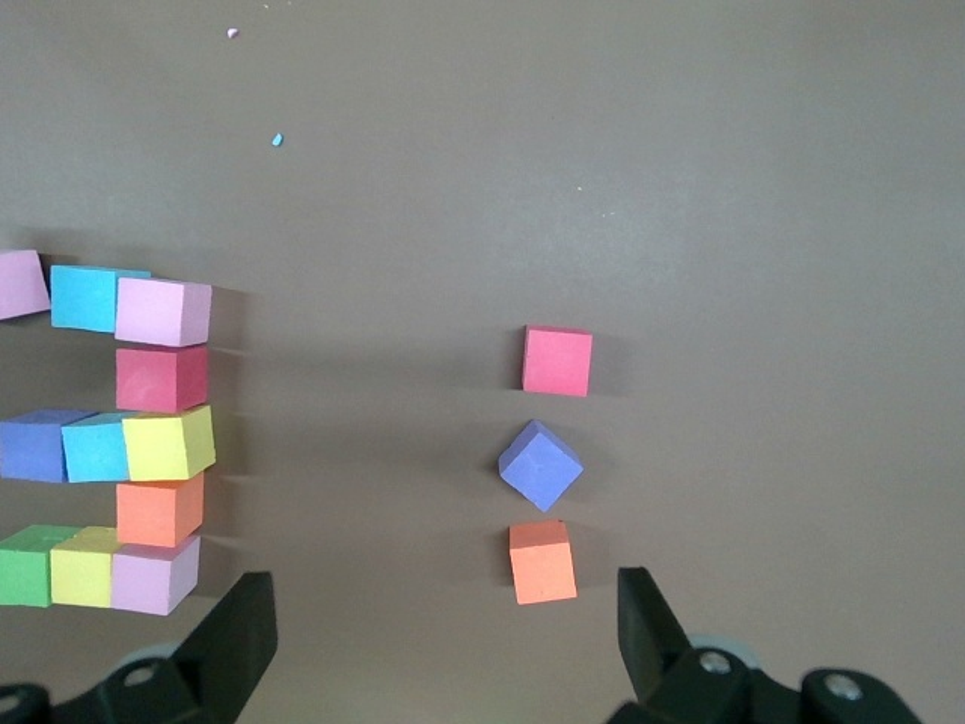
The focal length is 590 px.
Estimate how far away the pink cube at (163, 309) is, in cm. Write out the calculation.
Physical span ≈ 6.0 cm
Endpoints: (160, 344), (166, 281)
Span in the image = √((166 - 160)² + (344 - 281)²) = 63 px
Distance = focal length · physical span / span in the image = 590 · 6.0 / 63 = 56.2 cm
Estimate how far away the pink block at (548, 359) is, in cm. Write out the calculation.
Physical span ≈ 6.0 cm
Endpoints: (525, 358), (590, 363)
Span in the image = √((590 - 525)² + (363 - 358)²) = 65 px
Distance = focal length · physical span / span in the image = 590 · 6.0 / 65 = 54.5 cm
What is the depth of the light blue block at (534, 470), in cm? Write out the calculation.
Physical span ≈ 6.6 cm
Endpoints: (517, 491), (562, 440)
Span in the image = √((562 - 517)² + (491 - 440)²) = 68 px
Distance = focal length · physical span / span in the image = 590 · 6.6 / 68 = 57.3 cm
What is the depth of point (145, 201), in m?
0.590
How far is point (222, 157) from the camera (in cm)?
58.2
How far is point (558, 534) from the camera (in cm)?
59.3
